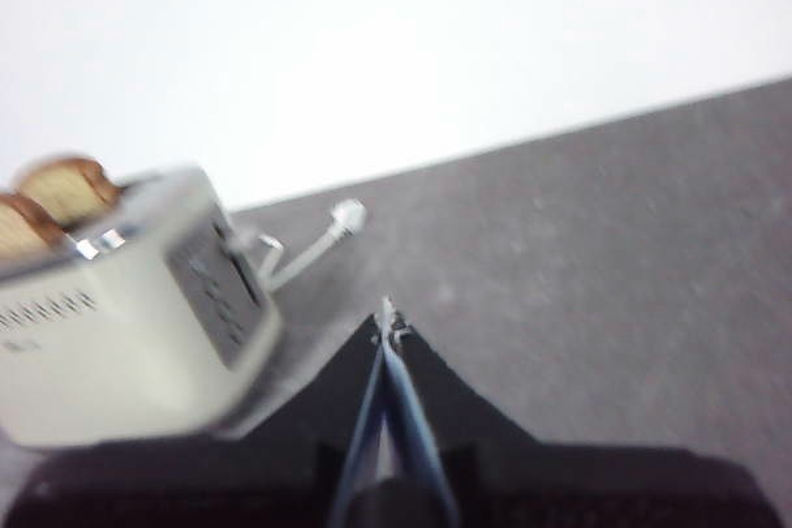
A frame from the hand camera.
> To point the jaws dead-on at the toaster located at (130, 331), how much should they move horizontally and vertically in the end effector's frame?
7.0 in left, then 6.0 in down
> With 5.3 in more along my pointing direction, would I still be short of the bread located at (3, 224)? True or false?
True
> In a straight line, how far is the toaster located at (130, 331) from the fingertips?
About 13.2 in
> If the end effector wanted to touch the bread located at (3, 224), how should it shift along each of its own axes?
10.9 in left, then 3.5 in down, then 11.2 in forward
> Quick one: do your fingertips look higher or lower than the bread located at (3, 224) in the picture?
Lower
